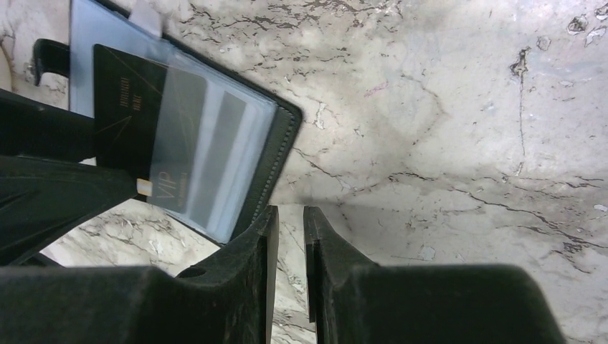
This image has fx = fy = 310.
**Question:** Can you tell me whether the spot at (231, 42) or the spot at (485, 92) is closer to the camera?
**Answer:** spot at (485, 92)

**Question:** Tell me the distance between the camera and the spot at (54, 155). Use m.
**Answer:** 0.161

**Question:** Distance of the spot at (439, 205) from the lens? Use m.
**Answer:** 0.132

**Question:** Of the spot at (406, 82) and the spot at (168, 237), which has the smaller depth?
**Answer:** spot at (406, 82)

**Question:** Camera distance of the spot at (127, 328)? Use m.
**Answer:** 0.030

